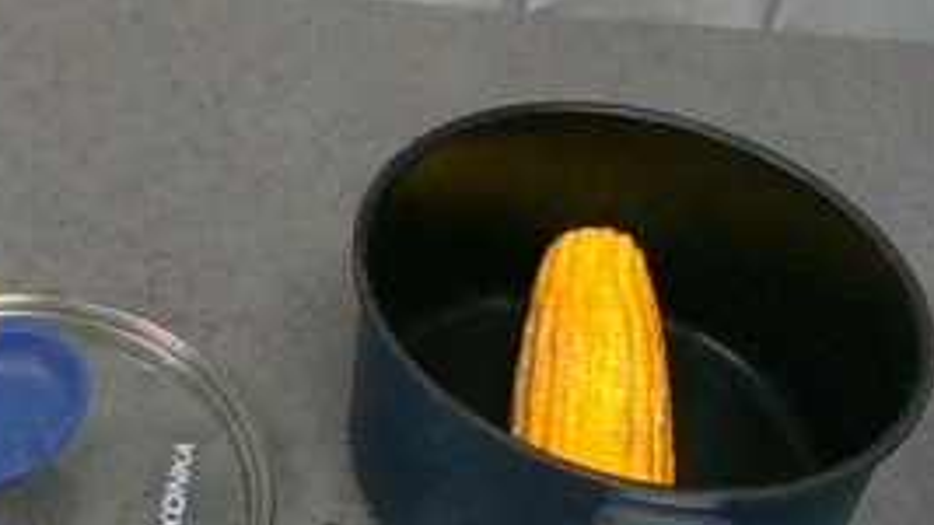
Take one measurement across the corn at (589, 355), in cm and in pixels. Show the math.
Real span ≈ 4.3 cm
Edges: (519, 355), (662, 355)
Apparent span = 662 - 519 = 143 px
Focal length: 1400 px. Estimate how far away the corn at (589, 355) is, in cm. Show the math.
Distance from the camera = focal length * real span / apparent span = 1400 * 4.3 / 143 = 42.1 cm
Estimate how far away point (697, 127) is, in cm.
47.5
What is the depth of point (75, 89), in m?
0.63
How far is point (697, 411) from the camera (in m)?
0.48
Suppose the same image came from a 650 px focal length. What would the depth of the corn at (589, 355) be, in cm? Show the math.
Distance from the camera = focal length * real span / apparent span = 650 * 4.3 / 143 = 19.5 cm
